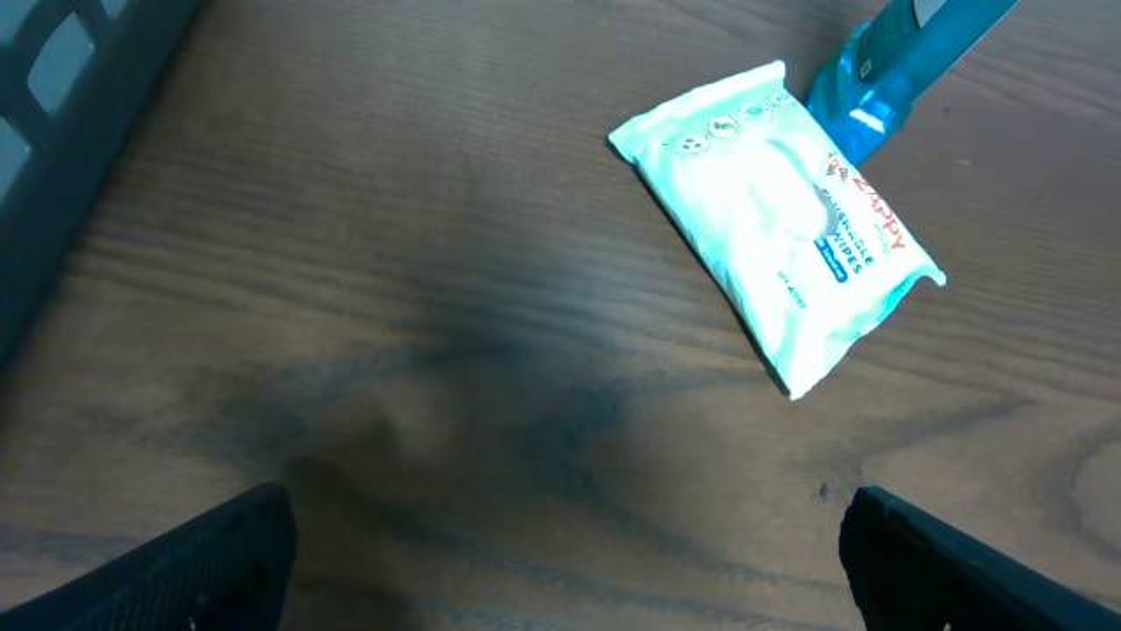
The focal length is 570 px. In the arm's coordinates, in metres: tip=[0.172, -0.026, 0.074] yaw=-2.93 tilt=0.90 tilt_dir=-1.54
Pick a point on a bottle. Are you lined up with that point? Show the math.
Bottle: at (904, 49)
Spot straight below the gripper: (494, 543)
Offset right in the image ≈ 0.141 m
Offset up in the image ≈ 0.177 m
Image right, in the arm's axes = (cos(yaw), sin(yaw)) = (cos(-2.93), sin(-2.93)) = (-0.978, -0.210)
Image up, in the arm's axes = (-sin(yaw), cos(yaw)) = (0.210, -0.978)
Move = offset right × image right + offset up × image up = 0.141 × (-0.978, -0.210) + 0.177 × (0.210, -0.978) = (-0.101, -0.203) m
New position = tip + move = (0.172, -0.026) + (-0.101, -0.203) = (0.071, -0.229) m
Length of the move = √((-0.101)² + (-0.203)²) = 0.227 m
Lined up (within 0.02 m)? 0.227 ≥ 0.02, so no
